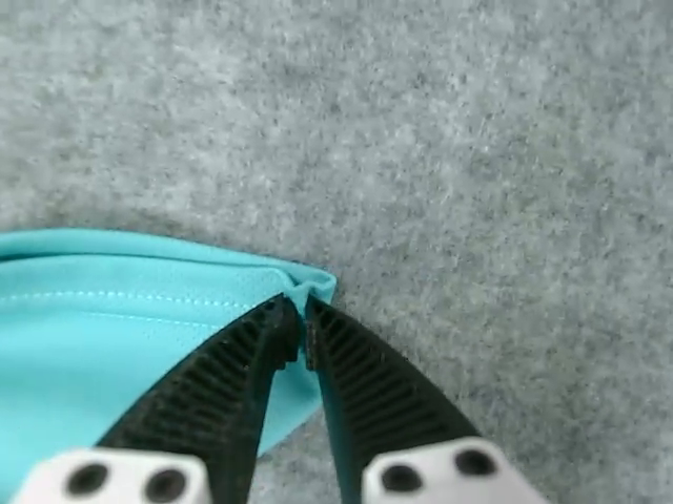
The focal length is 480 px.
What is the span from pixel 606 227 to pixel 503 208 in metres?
0.031

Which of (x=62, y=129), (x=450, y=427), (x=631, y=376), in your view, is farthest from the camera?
(x=631, y=376)

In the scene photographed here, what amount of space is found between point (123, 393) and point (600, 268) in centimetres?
13.4

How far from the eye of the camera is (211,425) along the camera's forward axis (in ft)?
0.284

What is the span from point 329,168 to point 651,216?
0.093 m

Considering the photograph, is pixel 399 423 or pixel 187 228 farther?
pixel 187 228

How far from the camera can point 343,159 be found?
0.416 ft

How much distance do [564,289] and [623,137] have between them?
0.148ft

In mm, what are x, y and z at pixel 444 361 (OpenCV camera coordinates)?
(32, 33, 136)

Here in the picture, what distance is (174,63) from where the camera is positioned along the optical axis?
0.394ft

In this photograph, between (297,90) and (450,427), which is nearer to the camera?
(450,427)

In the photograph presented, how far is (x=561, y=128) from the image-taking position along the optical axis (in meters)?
0.131

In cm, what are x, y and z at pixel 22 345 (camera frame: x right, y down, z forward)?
(-7.7, 2.5, 12.0)

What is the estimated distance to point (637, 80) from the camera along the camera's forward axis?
0.428 feet

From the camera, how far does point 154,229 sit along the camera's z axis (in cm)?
12.5

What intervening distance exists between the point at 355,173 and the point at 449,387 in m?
0.067

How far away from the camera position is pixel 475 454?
0.259ft

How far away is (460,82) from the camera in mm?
127

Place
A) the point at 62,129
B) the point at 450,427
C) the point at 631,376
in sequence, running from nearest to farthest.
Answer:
the point at 450,427, the point at 62,129, the point at 631,376

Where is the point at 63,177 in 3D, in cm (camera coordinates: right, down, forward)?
(-6.8, -1.7, 12.2)

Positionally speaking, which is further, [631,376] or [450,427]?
[631,376]

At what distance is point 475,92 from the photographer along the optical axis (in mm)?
128

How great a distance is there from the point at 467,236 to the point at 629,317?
0.054m
